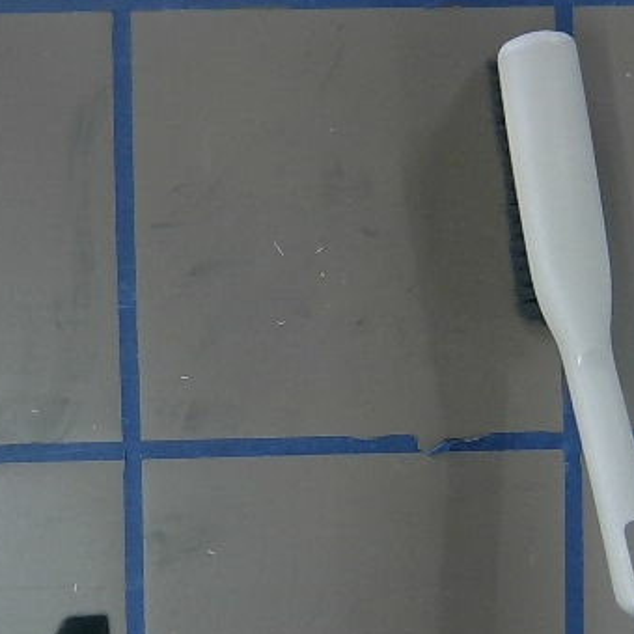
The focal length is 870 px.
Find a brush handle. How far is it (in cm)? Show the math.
Position in the image: (537, 62)
Edge pixels: (531, 35), (632, 613)
Apparent size = √((632 - 531)² + (613 - 35)²) = 587 px
True size ≈ 26.9 cm
Distance from the camera = focal length × true size / apparent size = 870 × 26.9 / 587 = 39.9 cm
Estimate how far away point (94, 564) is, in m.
0.463
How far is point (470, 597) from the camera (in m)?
0.470
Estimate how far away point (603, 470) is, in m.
0.397
